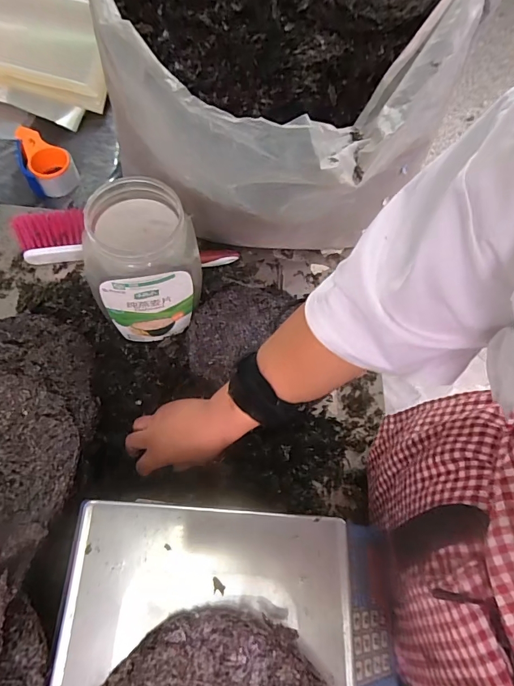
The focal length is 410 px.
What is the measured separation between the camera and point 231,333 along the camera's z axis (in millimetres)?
586

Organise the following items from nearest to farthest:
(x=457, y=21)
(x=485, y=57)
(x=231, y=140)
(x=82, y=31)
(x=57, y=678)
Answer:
(x=57, y=678)
(x=231, y=140)
(x=457, y=21)
(x=82, y=31)
(x=485, y=57)

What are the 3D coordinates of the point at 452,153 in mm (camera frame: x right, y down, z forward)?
(108, -106, 244)

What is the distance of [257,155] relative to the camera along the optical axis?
0.45m

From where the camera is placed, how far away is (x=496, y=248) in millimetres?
201

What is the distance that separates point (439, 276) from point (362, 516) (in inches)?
15.94

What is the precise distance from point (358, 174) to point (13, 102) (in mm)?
804

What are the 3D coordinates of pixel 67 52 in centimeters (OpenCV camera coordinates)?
(-41.7, -63.1, 86.6)

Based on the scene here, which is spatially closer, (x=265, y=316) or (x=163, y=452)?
(x=163, y=452)

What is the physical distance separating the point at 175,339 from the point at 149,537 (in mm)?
314

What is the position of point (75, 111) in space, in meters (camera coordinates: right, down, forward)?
(-0.409, -0.517, 0.890)

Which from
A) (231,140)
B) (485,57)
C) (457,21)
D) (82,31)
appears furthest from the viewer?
(485,57)

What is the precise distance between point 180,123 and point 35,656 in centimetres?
52.0

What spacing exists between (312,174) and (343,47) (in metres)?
0.22

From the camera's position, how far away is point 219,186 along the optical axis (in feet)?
1.70

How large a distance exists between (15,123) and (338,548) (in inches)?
40.55

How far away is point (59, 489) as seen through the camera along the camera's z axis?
1.156ft

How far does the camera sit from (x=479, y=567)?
0.29m

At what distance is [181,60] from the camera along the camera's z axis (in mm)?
592

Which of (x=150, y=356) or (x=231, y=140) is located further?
(x=150, y=356)

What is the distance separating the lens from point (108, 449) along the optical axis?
0.49m

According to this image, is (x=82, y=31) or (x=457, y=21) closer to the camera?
(x=457, y=21)

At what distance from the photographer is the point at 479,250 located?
0.694 ft
